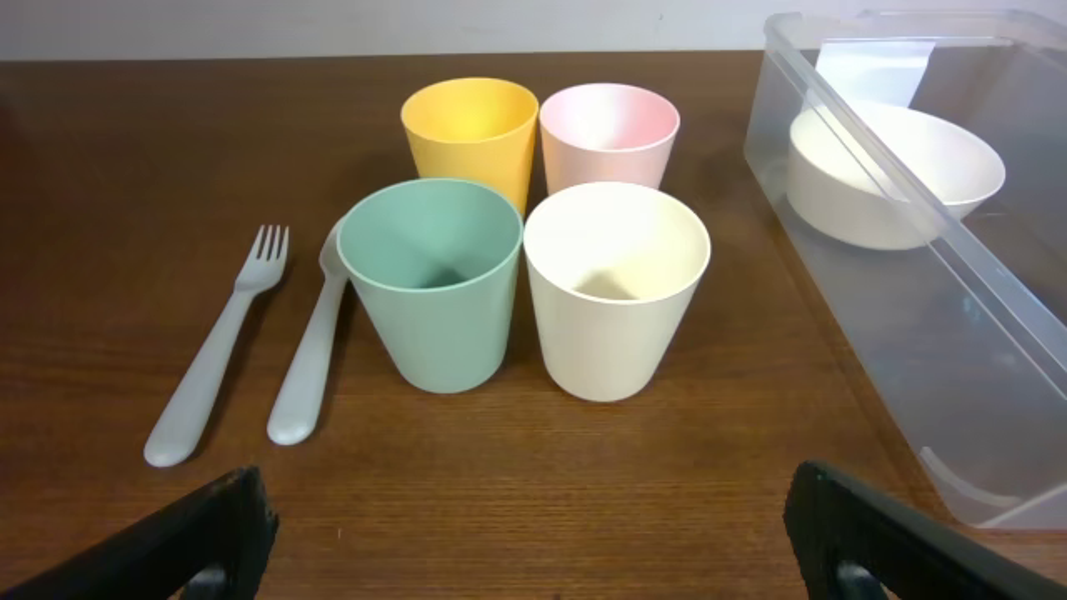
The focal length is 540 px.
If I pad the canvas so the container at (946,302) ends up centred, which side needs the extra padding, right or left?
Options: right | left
right
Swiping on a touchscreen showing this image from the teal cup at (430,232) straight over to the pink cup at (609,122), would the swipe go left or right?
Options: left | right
right
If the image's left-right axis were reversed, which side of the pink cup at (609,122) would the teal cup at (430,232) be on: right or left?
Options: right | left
right
